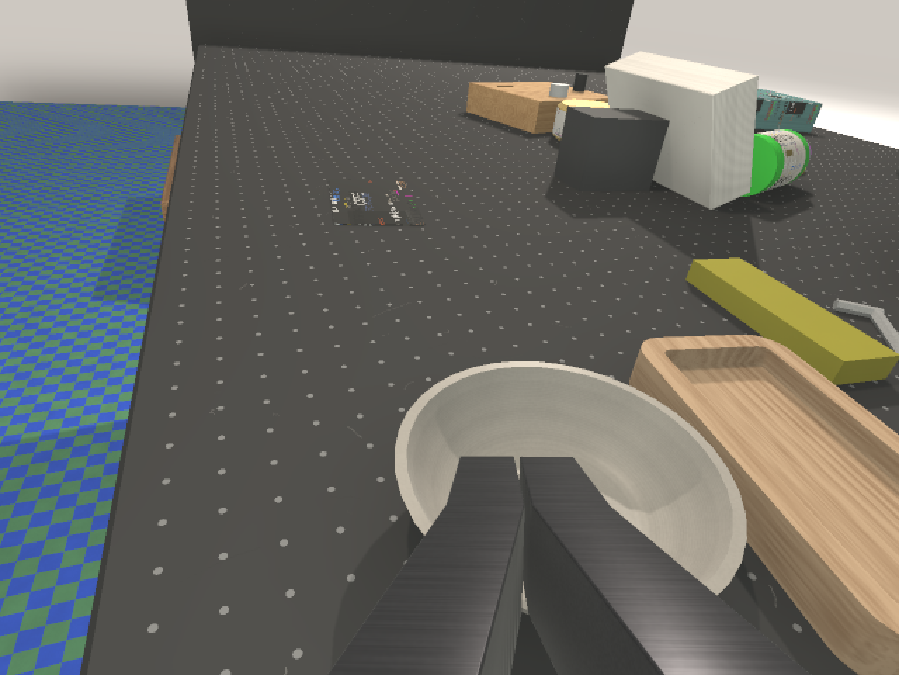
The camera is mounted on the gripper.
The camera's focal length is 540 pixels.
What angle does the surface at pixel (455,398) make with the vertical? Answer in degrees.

29

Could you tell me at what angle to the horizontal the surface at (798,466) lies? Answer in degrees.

0

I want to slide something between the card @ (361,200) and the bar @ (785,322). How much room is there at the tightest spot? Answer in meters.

0.151

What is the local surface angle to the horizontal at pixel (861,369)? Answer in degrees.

90

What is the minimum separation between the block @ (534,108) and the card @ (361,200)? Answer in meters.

0.251

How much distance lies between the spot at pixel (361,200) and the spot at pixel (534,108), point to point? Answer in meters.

0.309

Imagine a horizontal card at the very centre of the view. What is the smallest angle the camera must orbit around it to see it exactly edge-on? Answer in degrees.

32

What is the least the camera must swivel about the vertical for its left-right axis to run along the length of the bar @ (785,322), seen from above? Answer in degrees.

74

